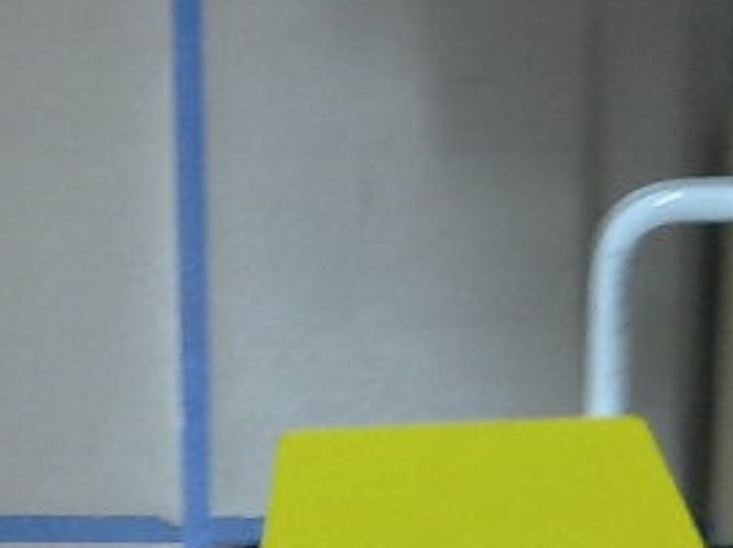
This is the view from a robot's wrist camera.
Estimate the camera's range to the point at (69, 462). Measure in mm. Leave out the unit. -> 450
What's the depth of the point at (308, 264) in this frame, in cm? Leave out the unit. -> 42.9
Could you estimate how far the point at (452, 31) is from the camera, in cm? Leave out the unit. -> 40.9
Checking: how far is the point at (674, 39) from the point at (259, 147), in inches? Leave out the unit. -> 5.6
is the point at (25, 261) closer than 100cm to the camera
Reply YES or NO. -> YES
